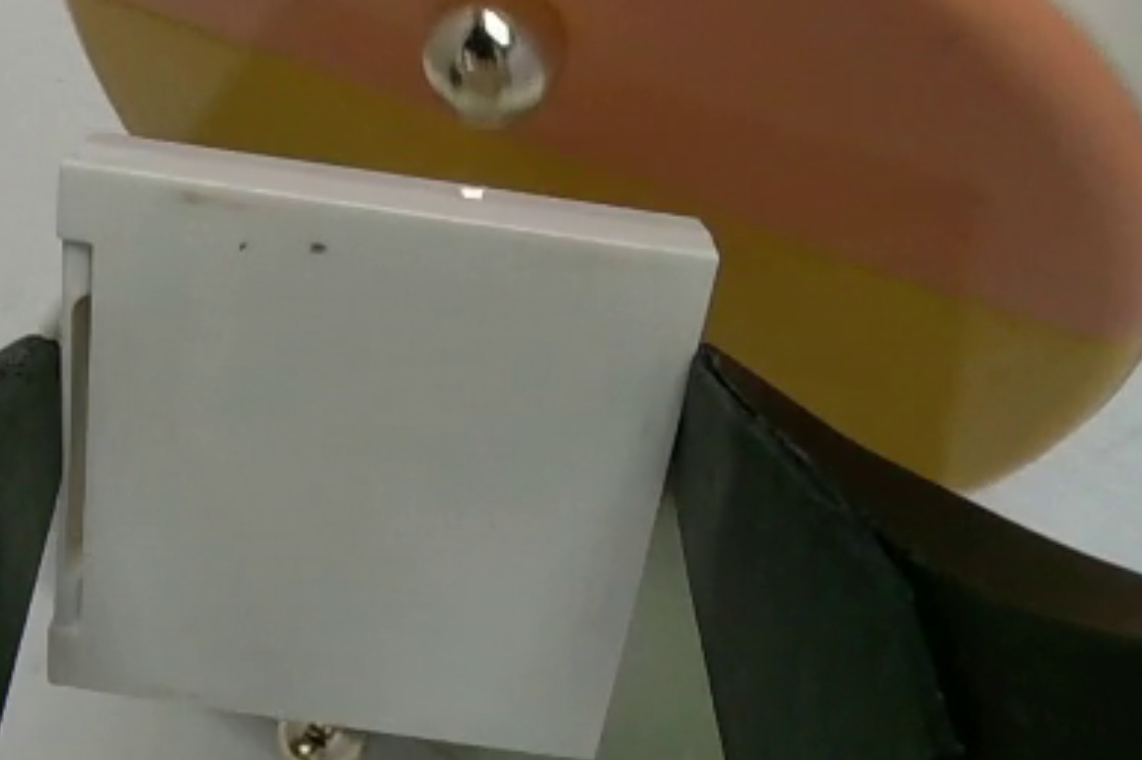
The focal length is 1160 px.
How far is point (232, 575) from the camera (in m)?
0.14
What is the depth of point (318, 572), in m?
0.14
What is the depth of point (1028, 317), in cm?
18.8
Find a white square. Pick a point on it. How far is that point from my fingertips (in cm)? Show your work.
Where the fingertips would meet: pixel (368, 371), depth ≈ 14.9 cm
White square: pixel (374, 415), depth ≈ 13.7 cm
Ahead = object depth - fingertip depth = 13.7 - 14.9 = -1.2 cm
Right of the fingertips ≈ 0.1 cm
Down from the fingertips ≈ 0.4 cm
Straight-line distance = sqrt(ahead^2 + right^2 + down^2) = sqrt((-1.2)^2 + 0.1^2 + 0.4^2) = 1.3 cm
